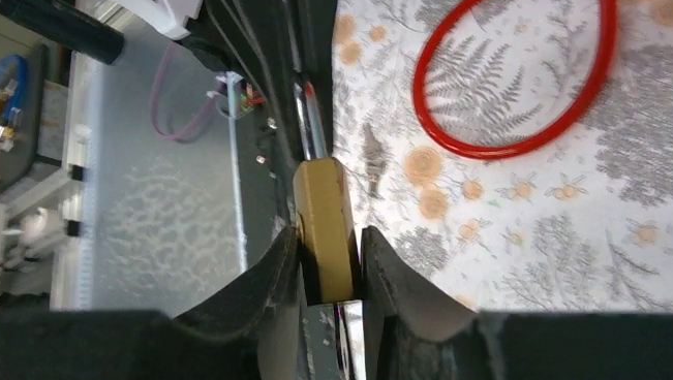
camera distance pixel (136,107) minus pixel (378,138) - 28.8 centimetres
the key @ (312,127) camera range - 14.8 centimetres
closer one (pixel (496,305), pixel (167,288)) - Pixel (496,305)
lens-to-pixel (179,243) distance - 62.0 centimetres
closer to camera (pixel (600,243) vs pixel (214,210)) - Pixel (600,243)
